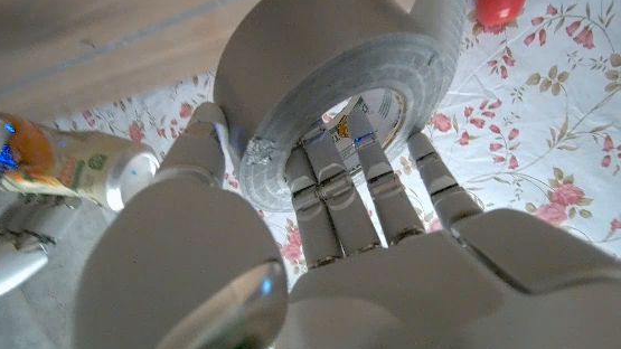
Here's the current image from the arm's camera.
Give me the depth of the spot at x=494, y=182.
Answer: Around 48.3 centimeters.
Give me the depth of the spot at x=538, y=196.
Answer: Around 46.4 centimeters.
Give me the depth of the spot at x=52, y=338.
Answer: Around 76.0 centimeters.
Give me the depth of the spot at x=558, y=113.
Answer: Around 43.6 centimeters.
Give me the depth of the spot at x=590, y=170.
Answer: Around 43.4 centimeters.
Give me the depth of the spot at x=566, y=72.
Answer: Around 42.4 centimeters.
